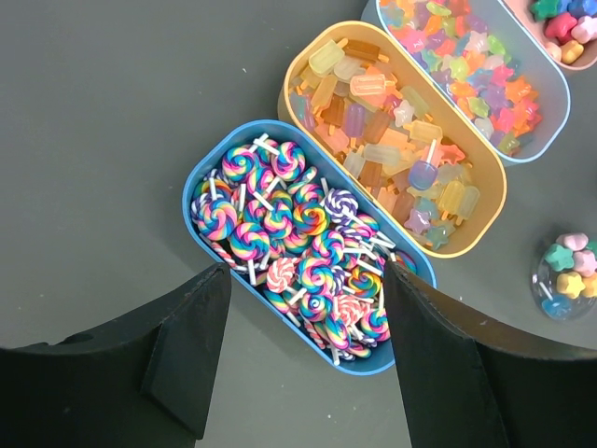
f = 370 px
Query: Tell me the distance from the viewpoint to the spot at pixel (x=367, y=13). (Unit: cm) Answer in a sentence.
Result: The depth of the spot at pixel (x=367, y=13) is 28.6 centimetres.
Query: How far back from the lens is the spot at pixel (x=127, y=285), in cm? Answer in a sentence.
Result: From the viewpoint of this photo, the spot at pixel (x=127, y=285) is 25.5 centimetres away.
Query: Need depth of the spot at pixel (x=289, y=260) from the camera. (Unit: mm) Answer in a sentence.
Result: The spot at pixel (x=289, y=260) sits 250 millimetres from the camera.
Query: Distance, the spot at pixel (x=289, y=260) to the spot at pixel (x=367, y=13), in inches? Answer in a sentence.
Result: The actual distance between the spot at pixel (x=289, y=260) and the spot at pixel (x=367, y=13) is close to 8.0 inches.
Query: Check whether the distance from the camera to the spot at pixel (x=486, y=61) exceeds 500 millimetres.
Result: no
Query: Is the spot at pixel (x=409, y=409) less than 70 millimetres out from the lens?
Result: no
